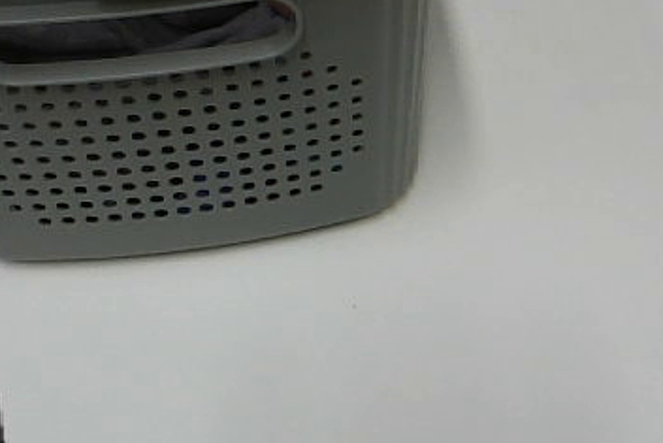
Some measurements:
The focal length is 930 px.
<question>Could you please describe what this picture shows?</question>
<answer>The picture shows part of a grey basket with rows of small holes and a handle opening, with dark material visible inside, on a plain white surface.</answer>
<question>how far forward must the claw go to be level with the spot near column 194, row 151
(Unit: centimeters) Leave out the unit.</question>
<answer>27.5</answer>
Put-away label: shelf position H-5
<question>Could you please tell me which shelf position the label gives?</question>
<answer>The label gives shelf position H-5.</answer>
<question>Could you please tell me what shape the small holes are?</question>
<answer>Round to oval</answer>
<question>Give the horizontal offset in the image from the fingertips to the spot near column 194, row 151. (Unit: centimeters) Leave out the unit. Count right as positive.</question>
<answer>-7.0</answer>
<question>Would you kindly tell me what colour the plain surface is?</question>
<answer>The plain surface is white.</answer>
